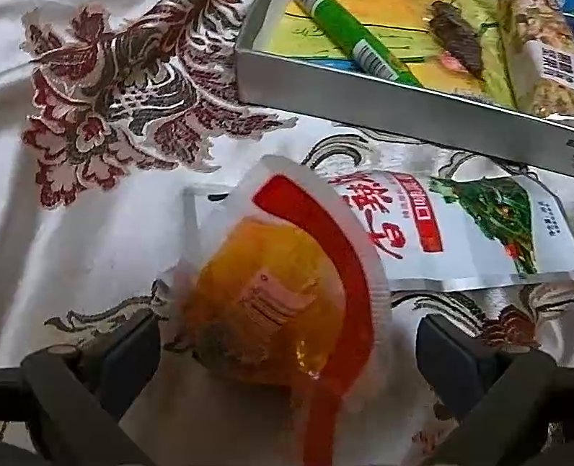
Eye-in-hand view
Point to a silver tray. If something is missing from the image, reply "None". column 501, row 133
